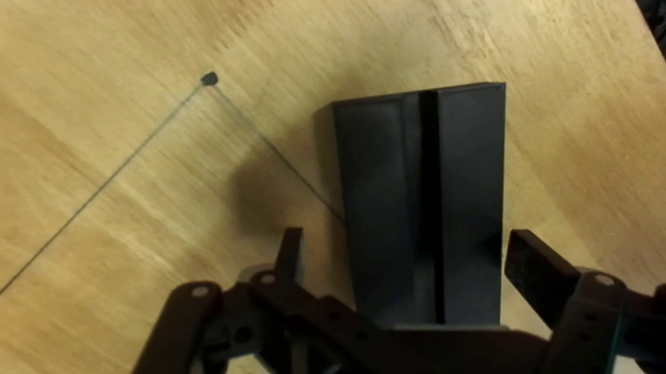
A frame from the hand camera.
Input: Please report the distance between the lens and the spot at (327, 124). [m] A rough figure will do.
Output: 0.15 meters
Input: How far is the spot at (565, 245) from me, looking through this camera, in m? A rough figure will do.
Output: 0.18 meters
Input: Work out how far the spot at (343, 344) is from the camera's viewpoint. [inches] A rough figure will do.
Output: 3 inches
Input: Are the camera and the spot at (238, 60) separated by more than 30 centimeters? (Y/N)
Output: N
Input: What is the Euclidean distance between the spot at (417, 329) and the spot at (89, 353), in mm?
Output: 159 millimeters
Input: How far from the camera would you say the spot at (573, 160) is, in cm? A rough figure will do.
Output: 16 centimeters
